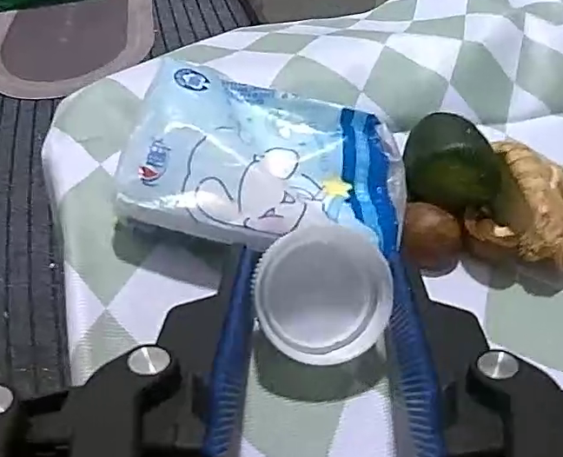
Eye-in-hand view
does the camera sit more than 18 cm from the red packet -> can't see any red packet
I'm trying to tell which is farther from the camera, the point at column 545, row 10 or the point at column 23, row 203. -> point at column 23, row 203
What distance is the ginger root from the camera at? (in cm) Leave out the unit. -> 13.7
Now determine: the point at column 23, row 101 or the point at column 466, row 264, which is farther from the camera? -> point at column 23, row 101
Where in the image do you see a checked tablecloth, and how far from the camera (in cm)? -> column 541, row 72, 20.2 cm
